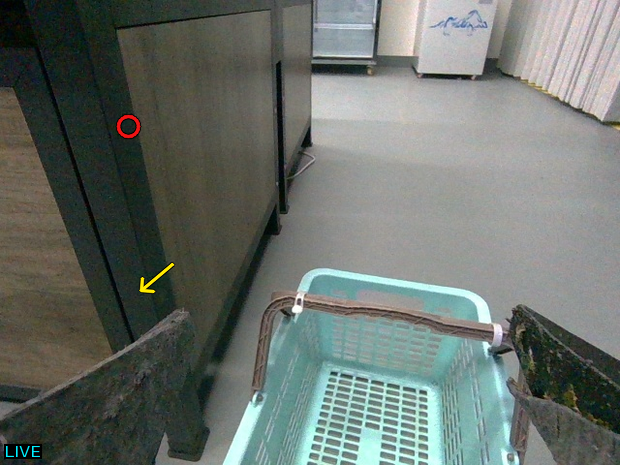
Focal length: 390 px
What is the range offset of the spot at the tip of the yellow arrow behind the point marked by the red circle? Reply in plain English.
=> By about 2.5 in.
